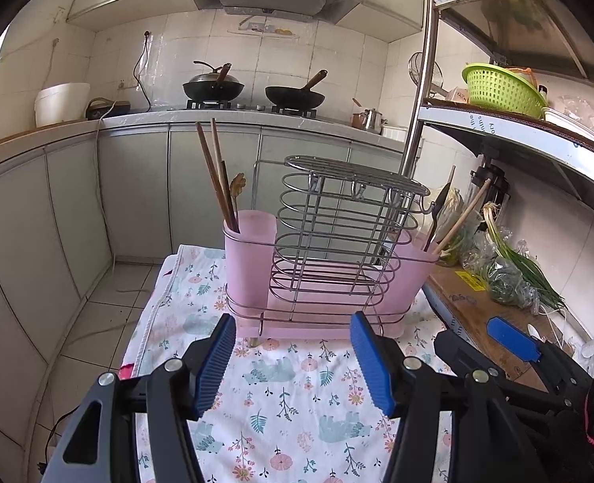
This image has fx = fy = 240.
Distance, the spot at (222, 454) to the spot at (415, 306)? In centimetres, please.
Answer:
About 40.9 cm.
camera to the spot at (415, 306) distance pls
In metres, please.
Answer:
About 0.424 m from the camera.
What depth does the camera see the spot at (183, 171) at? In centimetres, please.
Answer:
95.3 cm, roughly.
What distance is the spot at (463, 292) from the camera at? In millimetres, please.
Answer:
I'd say 456 mm.
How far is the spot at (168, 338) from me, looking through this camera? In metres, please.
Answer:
Depth: 0.286 m.
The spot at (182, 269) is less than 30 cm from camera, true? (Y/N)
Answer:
N
